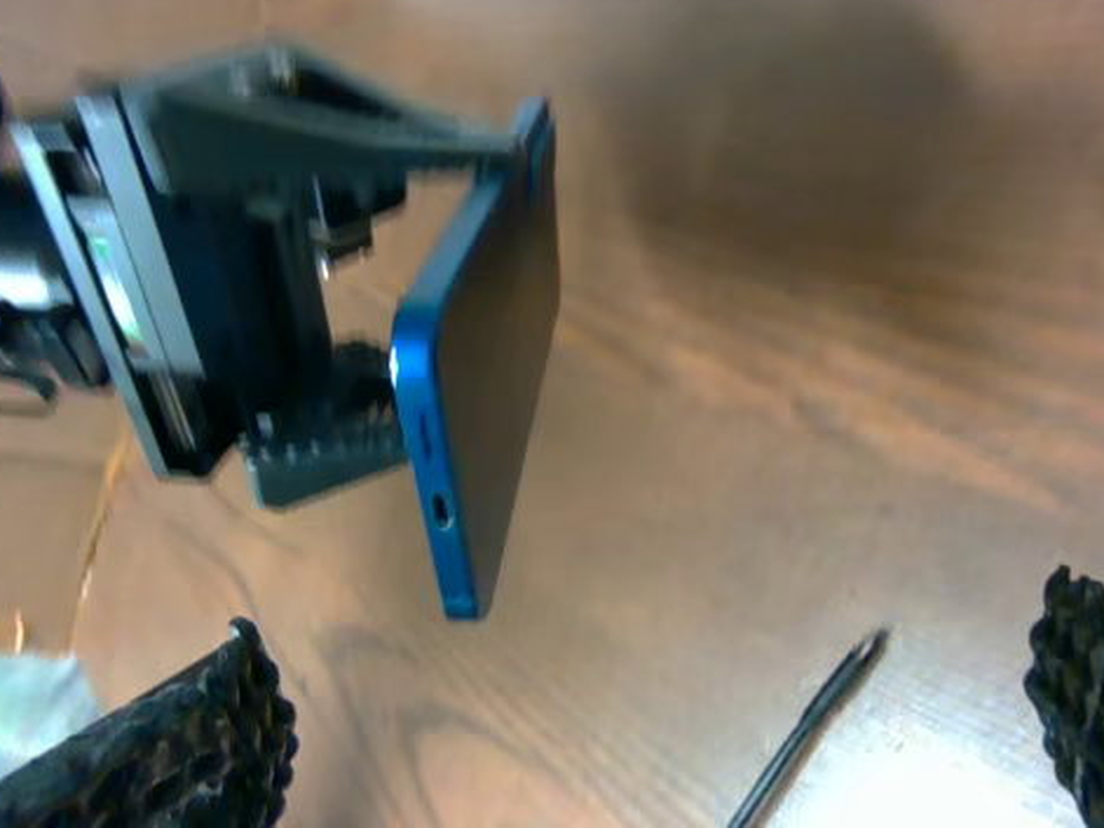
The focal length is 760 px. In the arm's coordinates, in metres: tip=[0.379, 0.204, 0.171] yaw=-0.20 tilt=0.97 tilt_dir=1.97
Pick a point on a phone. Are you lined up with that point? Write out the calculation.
Phone: pixel (476, 315)
Going straight down, the gripper lands at: (1014, 668)
Offset right in the picture ≈ -0.050 m
Offset up in the picture ≈ 0.069 m
Picture right, in the arm's axes = (cos(yaw), sin(yaw)) = (cos(-0.20), sin(-0.20)) = (0.980, -0.199)
Picture up, in the arm's axes = (-sin(yaw), cos(yaw)) = (0.199, 0.980)
Move = offset right × picture right + offset up × picture up = -0.050 × (0.980, -0.199) + 0.069 × (0.199, 0.980) = (-0.035, 0.078) m
New position = tip + move = (0.379, 0.204) + (-0.035, 0.078) = (0.344, 0.282) m
Distance to move = √((-0.035)² + 0.078²) = 0.085 m
Lined up (within 0.02 m)? 0.085 ≥ 0.02, so no
